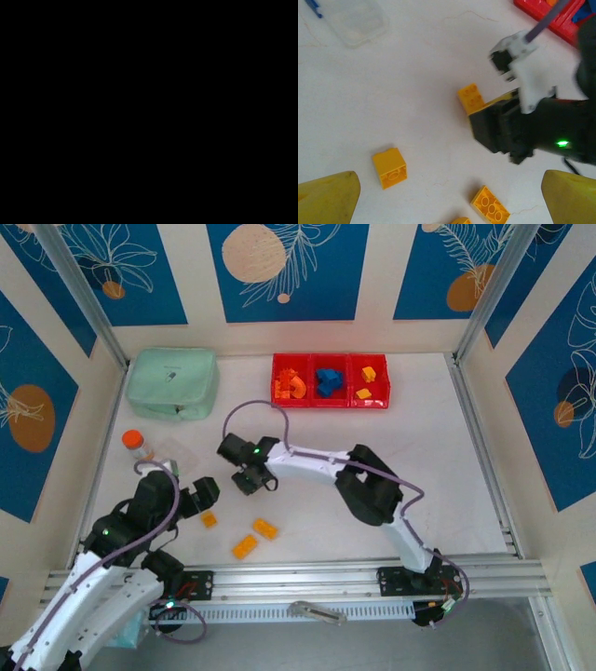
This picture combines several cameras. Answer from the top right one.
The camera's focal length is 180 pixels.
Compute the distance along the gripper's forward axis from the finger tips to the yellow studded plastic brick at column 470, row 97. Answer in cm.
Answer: 19.1
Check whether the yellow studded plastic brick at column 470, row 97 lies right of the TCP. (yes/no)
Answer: Yes.
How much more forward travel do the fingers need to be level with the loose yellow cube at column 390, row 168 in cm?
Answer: 8.8
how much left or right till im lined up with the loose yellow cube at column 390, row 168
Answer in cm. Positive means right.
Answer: -6.7
